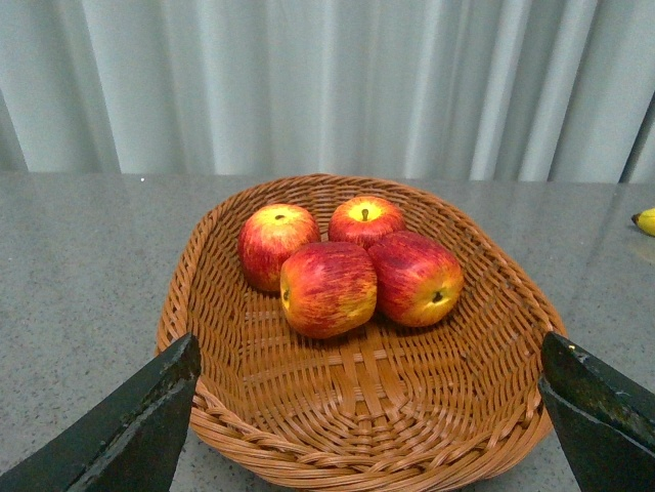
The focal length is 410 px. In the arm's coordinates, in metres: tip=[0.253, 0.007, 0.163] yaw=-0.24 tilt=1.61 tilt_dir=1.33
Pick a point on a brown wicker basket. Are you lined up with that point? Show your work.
Brown wicker basket: at (383, 407)
Going straight down, the gripper lands: below the image
Gap right in the image: about 0.031 m
Gap up in the image: about 0.097 m
Image right, in the arm's axes = (cos(yaw), sin(yaw)) = (cos(-0.24), sin(-0.24)) = (0.971, -0.238)
Image up, in the arm's axes = (-sin(yaw), cos(yaw)) = (0.238, 0.971)
Move = gap right * image right + gap up * image up = 0.031 * (0.971, -0.238) + 0.097 * (0.238, 0.971) = (0.053, 0.087) m
Target = tip + move = (0.253, 0.007) + (0.053, 0.087) = (0.306, 0.094) m
Length of the move = sqrt(0.053^2 + 0.087^2) = 0.102 m
Lined up (within 0.02 m)? 0.102 >= 0.02, so no
